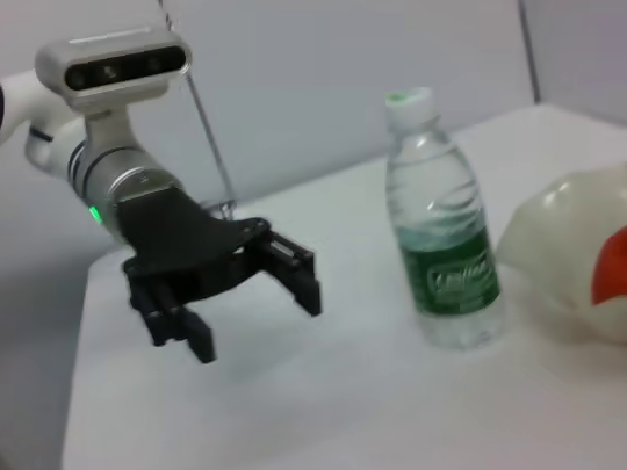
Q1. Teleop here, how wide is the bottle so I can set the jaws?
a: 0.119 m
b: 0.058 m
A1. b: 0.058 m

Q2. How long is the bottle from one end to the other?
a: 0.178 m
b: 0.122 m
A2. a: 0.178 m

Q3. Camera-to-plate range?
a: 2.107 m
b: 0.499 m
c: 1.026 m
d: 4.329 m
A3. b: 0.499 m

